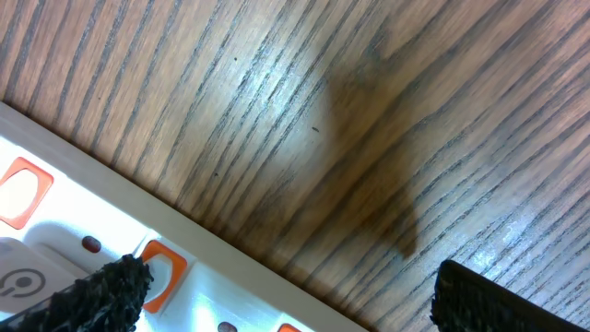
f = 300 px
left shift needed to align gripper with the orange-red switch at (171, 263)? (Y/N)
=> Y
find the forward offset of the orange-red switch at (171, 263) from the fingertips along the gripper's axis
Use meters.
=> 0.007
